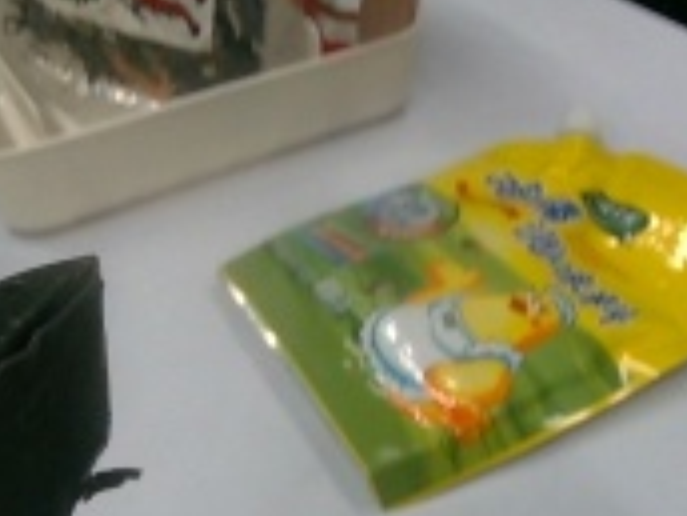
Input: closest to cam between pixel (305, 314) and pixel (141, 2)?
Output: Between pixel (305, 314) and pixel (141, 2), the one closer to the camera is pixel (305, 314).
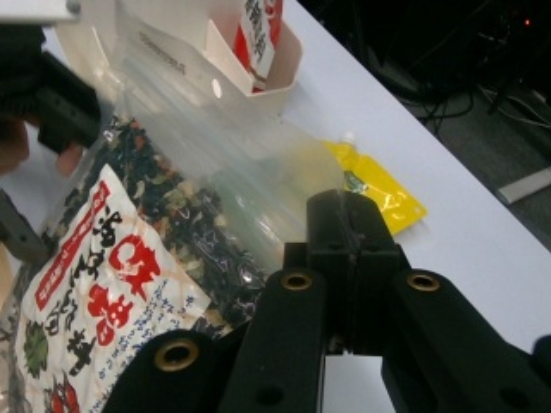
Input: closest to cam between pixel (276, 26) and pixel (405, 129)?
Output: Between pixel (276, 26) and pixel (405, 129), the one closer to the camera is pixel (276, 26).
